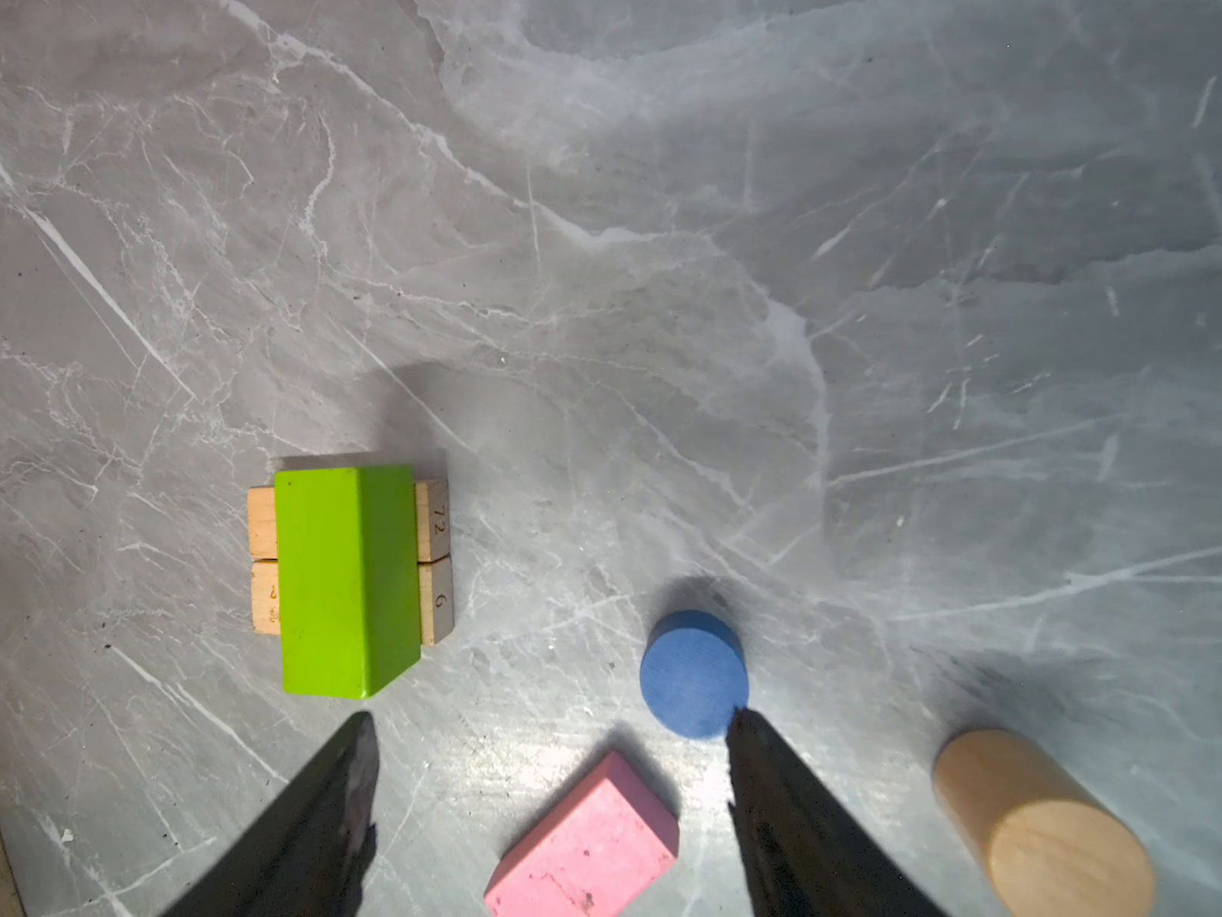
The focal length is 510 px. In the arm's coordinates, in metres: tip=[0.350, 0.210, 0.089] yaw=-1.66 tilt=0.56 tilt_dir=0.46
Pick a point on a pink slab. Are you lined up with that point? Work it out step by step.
Pink slab: pixel (593, 854)
Going straight down, the gripper lands at: (621, 612)
Offset right in the picture ≈ -0.006 m
Offset up in the picture ≈ -0.065 m
Picture right, in the arm's axes = (cos(yaw), sin(yaw)) = (cos(-1.66), sin(-1.66)) = (-0.089, -0.996)
Picture up, in the arm's axes = (-sin(yaw), cos(yaw)) = (0.996, -0.089)
Move = offset right × picture right + offset up × picture up = -0.006 × (-0.089, -0.996) + (-0.065) × (0.996, -0.089) = (-0.064, 0.012) m
New position = tip + move = (0.350, 0.210) + (-0.064, 0.012) = (0.286, 0.222) m
Length of the move = √((-0.064)² + 0.012²) = 0.065 m
Lined up (within 0.02 m)? 0.065 ≥ 0.02, so no
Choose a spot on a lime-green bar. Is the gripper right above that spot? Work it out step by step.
Lime-green bar: pixel (344, 510)
Going straight down, the gripper lands at: (621, 612)
Offset right in the picture ≈ -0.070 m
Offset up in the picture ≈ 0.034 m
Picture right, in the arm's axes = (cos(yaw), sin(yaw)) = (cos(-1.66), sin(-1.66)) = (-0.089, -0.996)
Picture up, in the arm's axes = (-sin(yaw), cos(yaw)) = (0.996, -0.089)
Move = offset right × picture right + offset up × picture up = -0.070 × (-0.089, -0.996) + 0.034 × (0.996, -0.089) = (0.040, 0.067) m
New position = tip + move = (0.350, 0.210) + (0.040, 0.067) = (0.390, 0.277) m
Length of the move = √(0.040² + 0.067²) = 0.078 m
Lined up (within 0.02 m)? 0.078 ≥ 0.02, so no
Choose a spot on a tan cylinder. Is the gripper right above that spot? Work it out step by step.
Tan cylinder: pixel (1067, 864)
Going straight down, the gripper lands at: (621, 612)
Offset right in the picture ≈ 0.101 m
Offset up in the picture ≈ -0.033 m
Picture right, in the arm's axes = (cos(yaw), sin(yaw)) = (cos(-1.66), sin(-1.66)) = (-0.089, -0.996)
Picture up, in the arm's axes = (-sin(yaw), cos(yaw)) = (0.996, -0.089)
Move = offset right × picture right + offset up × picture up = 0.101 × (-0.089, -0.996) + (-0.033) × (0.996, -0.089) = (-0.042, -0.098) m
New position = tip + move = (0.350, 0.210) + (-0.042, -0.098) = (0.308, 0.112) m
Length of the move = √((-0.042)² + (-0.098)²) = 0.107 m
Lined up (within 0.02 m)? 0.107 ≥ 0.02, so no
